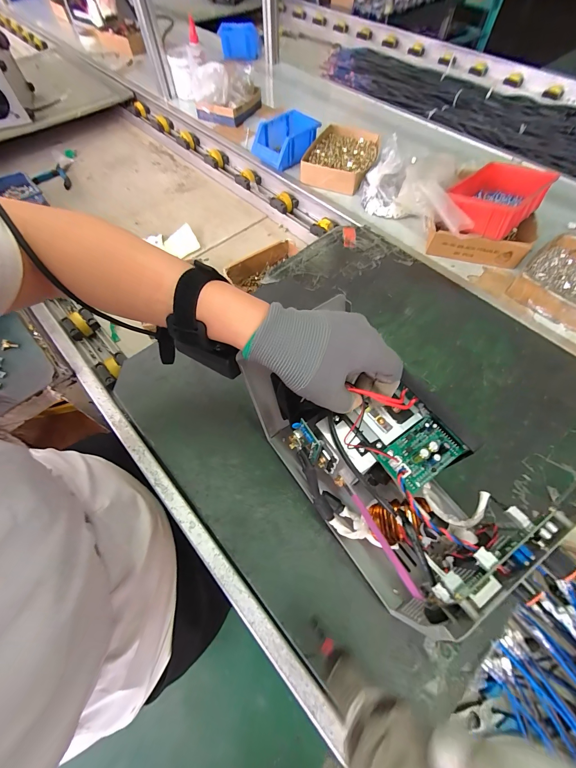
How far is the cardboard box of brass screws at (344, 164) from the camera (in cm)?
78.8
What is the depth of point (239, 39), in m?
1.041
